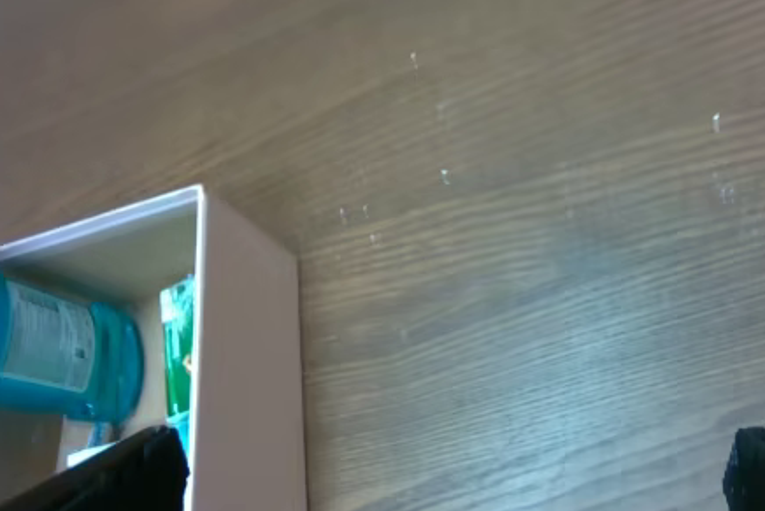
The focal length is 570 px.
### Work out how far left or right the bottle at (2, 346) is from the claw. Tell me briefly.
Roughly 23.9cm to the left for the bottle at (2, 346).

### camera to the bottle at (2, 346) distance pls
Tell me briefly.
Approximately 30.1cm.

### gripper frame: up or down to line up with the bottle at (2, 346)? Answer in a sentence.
In the gripper's own frame, the vertical direction toward the bottle at (2, 346) is down.

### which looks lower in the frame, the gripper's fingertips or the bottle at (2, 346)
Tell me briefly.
The gripper's fingertips are lower in the frame.

